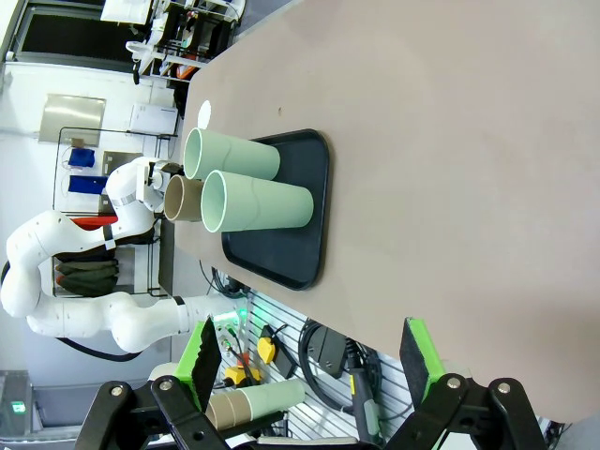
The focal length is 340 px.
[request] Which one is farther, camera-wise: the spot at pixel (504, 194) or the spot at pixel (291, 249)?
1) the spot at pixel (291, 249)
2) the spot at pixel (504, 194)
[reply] 1)
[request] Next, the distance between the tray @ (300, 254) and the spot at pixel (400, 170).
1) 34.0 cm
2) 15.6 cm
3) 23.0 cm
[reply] 3)
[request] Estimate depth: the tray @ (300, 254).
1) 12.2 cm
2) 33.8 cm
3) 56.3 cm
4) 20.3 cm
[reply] 3)
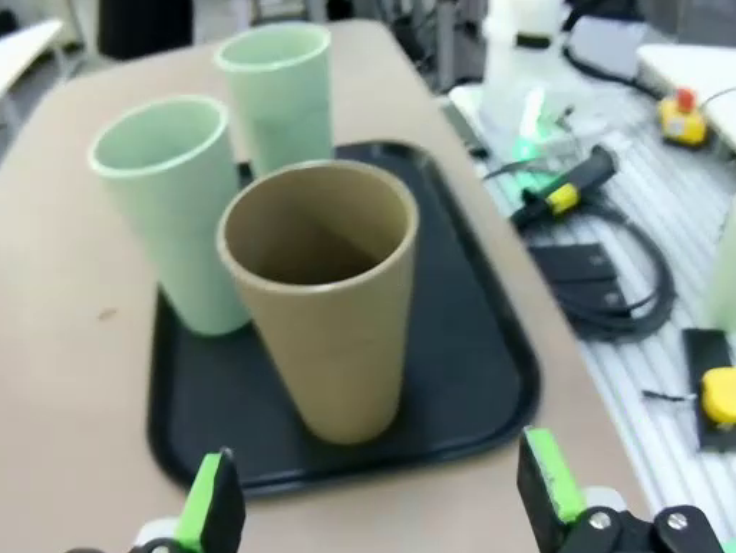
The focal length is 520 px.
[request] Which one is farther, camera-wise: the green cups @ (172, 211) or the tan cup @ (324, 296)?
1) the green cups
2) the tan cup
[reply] 1)
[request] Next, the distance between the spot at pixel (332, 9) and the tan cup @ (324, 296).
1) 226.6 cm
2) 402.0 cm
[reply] 1)
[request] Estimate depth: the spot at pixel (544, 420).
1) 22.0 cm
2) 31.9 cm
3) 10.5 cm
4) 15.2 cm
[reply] 2)
